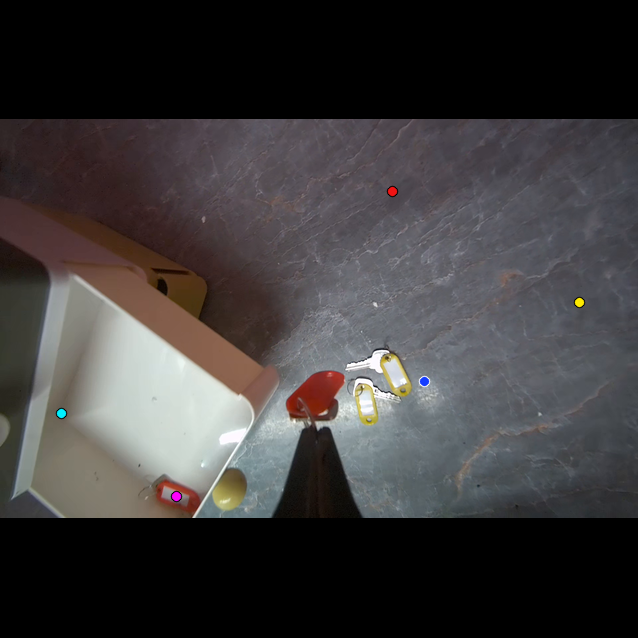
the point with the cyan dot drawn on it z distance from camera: 24.6 cm
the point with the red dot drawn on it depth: 23.5 cm
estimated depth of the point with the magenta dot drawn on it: 23.7 cm
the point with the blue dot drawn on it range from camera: 25.0 cm
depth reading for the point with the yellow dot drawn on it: 21.3 cm
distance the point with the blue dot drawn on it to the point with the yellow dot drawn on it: 15.7 cm
